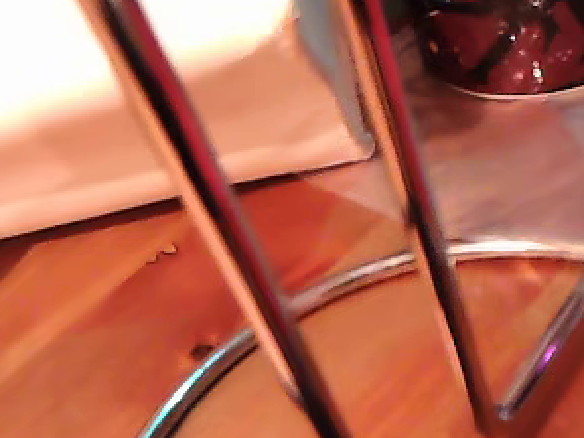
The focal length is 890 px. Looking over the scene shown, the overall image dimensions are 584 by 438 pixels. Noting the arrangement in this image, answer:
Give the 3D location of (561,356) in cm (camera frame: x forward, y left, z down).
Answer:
(16.4, -5.1, 2.6)

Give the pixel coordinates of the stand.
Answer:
(198, 182)

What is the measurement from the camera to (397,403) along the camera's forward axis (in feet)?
0.55

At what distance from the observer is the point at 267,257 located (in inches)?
8.44

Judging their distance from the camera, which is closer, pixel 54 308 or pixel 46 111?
pixel 46 111

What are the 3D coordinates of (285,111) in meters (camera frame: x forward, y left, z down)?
(0.207, 0.001, -0.024)

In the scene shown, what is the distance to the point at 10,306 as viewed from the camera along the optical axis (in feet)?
0.76

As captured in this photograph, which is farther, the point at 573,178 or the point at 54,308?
the point at 54,308

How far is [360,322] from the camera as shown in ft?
0.62

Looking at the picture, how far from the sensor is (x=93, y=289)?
22.7 cm

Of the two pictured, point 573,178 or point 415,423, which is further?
point 573,178

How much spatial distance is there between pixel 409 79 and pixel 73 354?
11.7 centimetres

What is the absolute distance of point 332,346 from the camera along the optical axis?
18.5 centimetres

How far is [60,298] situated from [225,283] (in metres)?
0.04

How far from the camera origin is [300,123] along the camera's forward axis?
0.21 m

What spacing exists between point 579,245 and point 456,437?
0.172ft

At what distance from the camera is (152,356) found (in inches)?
7.89

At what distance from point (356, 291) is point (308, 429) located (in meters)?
0.04
